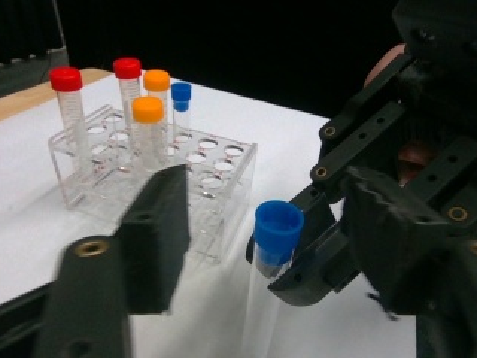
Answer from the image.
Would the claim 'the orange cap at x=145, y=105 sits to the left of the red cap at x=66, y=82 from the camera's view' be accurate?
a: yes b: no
b
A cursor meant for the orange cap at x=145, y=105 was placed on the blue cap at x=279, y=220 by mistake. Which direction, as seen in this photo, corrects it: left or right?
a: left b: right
a
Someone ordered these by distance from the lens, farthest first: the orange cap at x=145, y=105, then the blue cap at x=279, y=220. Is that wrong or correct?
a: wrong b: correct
b
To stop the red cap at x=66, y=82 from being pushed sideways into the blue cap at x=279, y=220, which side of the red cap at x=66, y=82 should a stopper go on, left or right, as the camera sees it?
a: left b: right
b
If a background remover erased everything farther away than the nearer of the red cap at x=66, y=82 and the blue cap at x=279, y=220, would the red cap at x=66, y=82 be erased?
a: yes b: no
a
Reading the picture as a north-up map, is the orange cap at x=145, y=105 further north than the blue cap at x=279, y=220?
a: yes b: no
a
